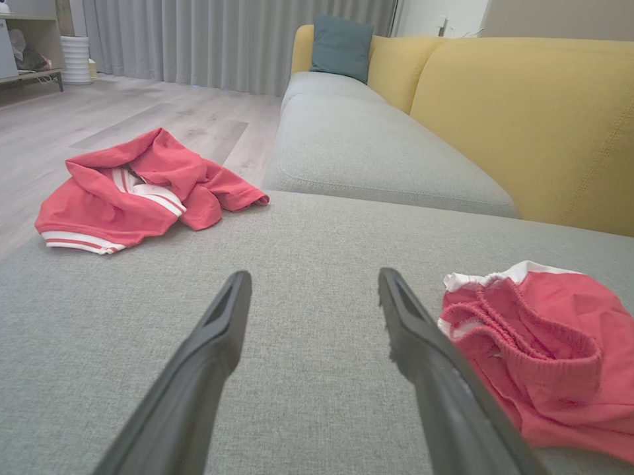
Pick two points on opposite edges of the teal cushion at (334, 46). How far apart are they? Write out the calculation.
True size ~ 42.9 cm
Edges: (313, 42), (367, 54)
Apparent size = sqrt((367 - 313)**2 + (54 - 42)**2) = 55 px
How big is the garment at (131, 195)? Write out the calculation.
True size ~ 19.6 cm
Edges: (36, 228), (219, 165)
Apparent size = sqrt((219 - 36)**2 + (228 - 165)**2) = 194 px
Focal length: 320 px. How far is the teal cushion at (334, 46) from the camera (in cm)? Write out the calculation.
Depth = focal length * true size / apparent size = 320 * 42.9 / 55 = 249.6 cm
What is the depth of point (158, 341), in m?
0.229
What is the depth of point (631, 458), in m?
0.181
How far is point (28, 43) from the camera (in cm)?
218.4
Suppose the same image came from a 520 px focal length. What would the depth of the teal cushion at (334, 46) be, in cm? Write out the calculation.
Depth = focal length * true size / apparent size = 520 * 42.9 / 55 = 405.6 cm
